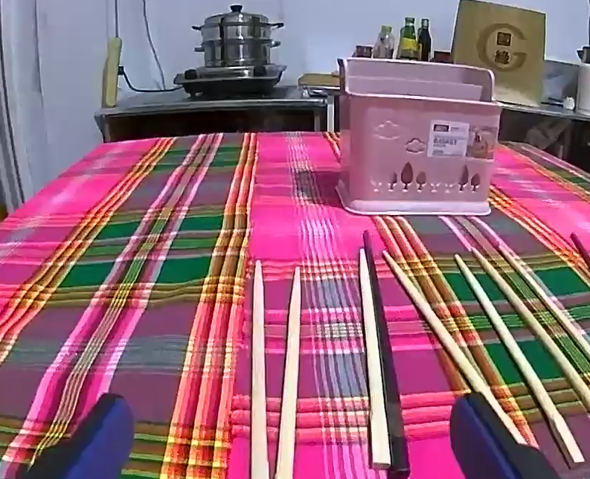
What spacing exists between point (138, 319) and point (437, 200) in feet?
0.938

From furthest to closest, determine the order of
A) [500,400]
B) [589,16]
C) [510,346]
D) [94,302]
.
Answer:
[589,16]
[94,302]
[510,346]
[500,400]

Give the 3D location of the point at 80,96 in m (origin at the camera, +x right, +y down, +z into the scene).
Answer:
(-0.648, -0.447, 1.242)

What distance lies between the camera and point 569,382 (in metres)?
0.199

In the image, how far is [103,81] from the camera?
4.415 ft

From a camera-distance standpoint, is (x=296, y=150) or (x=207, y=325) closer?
(x=207, y=325)

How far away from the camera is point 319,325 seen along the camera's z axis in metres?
0.255

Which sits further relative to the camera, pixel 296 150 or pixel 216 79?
pixel 216 79

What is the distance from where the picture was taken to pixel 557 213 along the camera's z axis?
0.423m

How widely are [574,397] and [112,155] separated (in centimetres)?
65.0

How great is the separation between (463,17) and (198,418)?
54.65 inches

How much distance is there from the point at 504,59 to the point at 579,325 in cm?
122.8

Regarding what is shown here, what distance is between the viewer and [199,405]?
0.194m

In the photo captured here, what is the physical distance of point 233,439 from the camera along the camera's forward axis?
0.176 meters

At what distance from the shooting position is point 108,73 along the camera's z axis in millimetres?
1332

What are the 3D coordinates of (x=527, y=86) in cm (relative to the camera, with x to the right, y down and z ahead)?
(71.8, -48.6, 123.8)

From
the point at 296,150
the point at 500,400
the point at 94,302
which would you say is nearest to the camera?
the point at 500,400

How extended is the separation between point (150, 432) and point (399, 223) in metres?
0.277

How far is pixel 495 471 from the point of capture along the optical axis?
8.1 centimetres

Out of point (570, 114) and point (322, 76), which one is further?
point (322, 76)

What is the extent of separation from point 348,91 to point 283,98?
970 mm

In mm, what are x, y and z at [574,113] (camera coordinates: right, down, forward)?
(901, -424, 1243)

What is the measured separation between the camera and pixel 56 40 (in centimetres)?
108.3
